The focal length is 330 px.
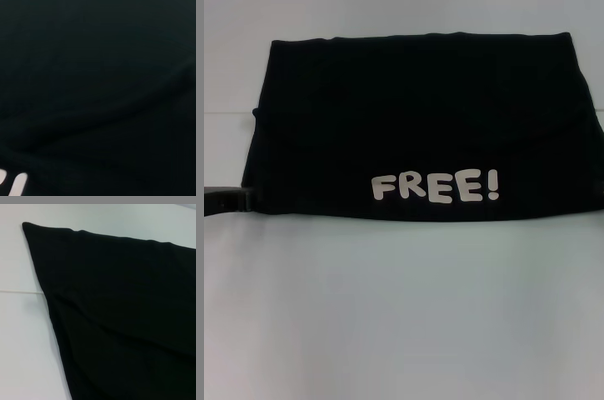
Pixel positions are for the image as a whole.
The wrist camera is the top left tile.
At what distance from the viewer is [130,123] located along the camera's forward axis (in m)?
0.295

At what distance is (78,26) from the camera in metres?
0.426

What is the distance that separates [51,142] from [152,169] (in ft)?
0.329

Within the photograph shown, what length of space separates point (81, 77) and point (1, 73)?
111 millimetres

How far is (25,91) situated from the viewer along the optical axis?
0.369 meters

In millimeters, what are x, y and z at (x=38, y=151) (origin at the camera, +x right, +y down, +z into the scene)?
(-55, 49, 305)

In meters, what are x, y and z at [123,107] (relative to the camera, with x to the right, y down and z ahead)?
(0.024, 0.009, 0.308)

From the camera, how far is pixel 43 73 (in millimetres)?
381

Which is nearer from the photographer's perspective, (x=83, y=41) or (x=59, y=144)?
(x=59, y=144)

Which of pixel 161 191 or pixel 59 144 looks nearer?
pixel 161 191

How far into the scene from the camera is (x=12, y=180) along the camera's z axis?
28.7 cm

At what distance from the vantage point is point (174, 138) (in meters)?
0.269

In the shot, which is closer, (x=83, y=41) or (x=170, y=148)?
(x=170, y=148)

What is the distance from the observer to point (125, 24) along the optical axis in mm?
397

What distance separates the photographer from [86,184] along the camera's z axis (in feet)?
0.869

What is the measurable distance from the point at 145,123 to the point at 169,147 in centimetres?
3.4

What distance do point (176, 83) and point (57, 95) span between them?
0.122 metres

